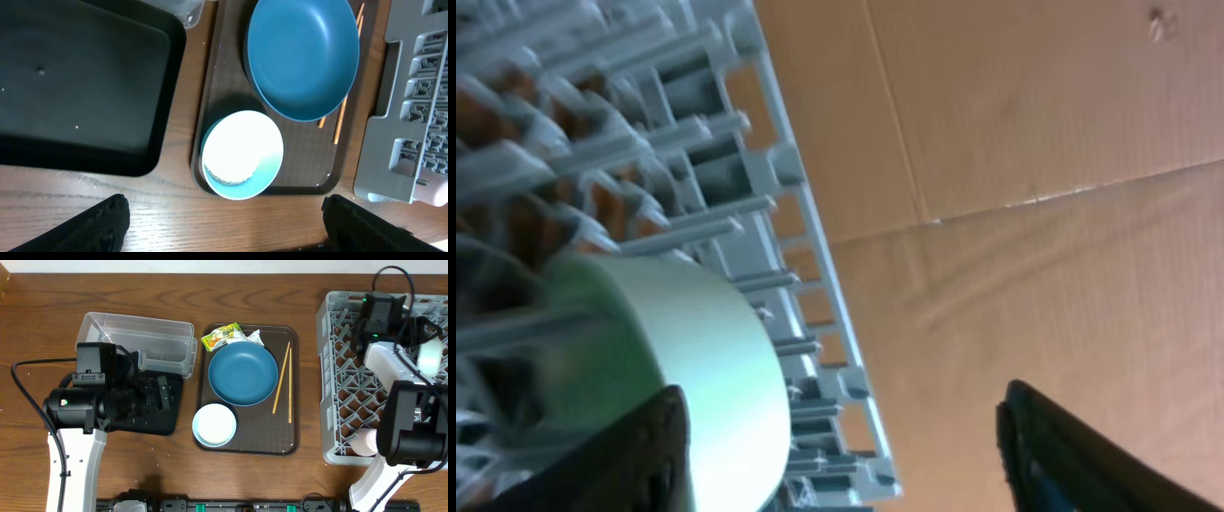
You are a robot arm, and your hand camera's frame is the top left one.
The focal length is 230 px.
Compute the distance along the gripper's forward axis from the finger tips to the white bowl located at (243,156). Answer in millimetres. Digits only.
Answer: 212
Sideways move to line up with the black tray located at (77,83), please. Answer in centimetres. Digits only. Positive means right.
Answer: -16.5
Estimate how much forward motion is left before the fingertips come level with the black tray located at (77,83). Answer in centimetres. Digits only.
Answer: 17.6
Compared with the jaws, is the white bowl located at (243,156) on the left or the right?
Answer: right
